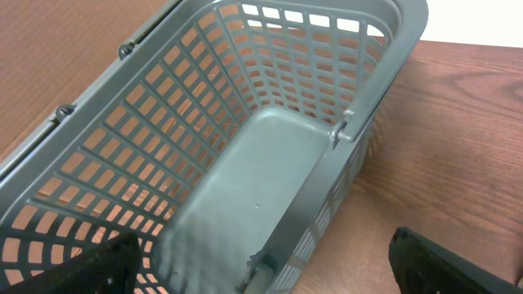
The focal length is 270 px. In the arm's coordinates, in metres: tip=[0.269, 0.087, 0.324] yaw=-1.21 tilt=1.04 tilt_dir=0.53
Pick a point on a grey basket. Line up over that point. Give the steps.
Grey basket: pixel (144, 162)
Spot straight below the gripper: (293, 265)
Offset right in the picture ≈ -0.231 m
Offset up in the picture ≈ 0.161 m
Picture right, in the arm's axes = (cos(yaw), sin(yaw)) = (cos(-1.21), sin(-1.21)) = (0.353, -0.936)
Picture up, in the arm's axes = (-sin(yaw), cos(yaw)) = (0.936, 0.353)
Move = offset right · picture right + offset up · picture up = -0.231 · (0.353, -0.936) + 0.161 · (0.936, 0.353) = (0.069, 0.273) m
Target = tip + move = (0.269, 0.087) + (0.069, 0.273) = (0.338, 0.360) m
Distance to move = √(0.069² + 0.273²) = 0.282 m
Lined up before the move (within 0.02 m)? 0.282 ≥ 0.02, so no
